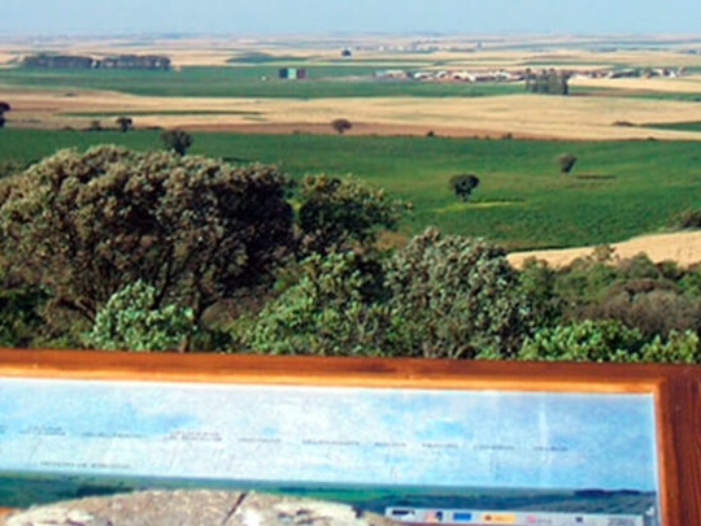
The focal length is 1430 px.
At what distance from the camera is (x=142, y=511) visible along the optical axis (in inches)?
74.4

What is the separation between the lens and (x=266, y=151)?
69.5m

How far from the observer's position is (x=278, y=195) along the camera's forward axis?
26.5 meters

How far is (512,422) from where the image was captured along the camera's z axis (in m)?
2.87

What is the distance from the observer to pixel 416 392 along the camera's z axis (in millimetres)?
2983

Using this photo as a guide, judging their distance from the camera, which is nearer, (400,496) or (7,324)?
(400,496)

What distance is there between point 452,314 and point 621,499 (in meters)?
12.4

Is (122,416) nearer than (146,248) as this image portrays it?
Yes

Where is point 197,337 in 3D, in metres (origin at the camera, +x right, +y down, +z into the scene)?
(-1.25, 0.61, 11.67)

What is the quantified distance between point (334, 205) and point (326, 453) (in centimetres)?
2337

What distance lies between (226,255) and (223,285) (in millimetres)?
564

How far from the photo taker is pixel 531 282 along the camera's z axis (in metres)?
19.7

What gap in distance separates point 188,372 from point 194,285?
21928 millimetres

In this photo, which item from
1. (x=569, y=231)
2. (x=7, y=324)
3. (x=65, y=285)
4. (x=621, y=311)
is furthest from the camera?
(x=569, y=231)

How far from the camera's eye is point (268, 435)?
2824mm

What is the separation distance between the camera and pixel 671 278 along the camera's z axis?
32.2 m

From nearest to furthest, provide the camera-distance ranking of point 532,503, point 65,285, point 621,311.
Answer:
point 532,503 < point 621,311 < point 65,285

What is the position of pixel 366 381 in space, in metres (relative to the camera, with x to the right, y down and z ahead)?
(0.03, 0.25, 2.99)

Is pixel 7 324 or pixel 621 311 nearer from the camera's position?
pixel 7 324

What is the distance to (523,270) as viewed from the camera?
2443 centimetres

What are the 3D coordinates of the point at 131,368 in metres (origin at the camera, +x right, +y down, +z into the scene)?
(-0.47, 0.23, 3.05)

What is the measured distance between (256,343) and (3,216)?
15.4 meters

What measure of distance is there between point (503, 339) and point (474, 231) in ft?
99.6
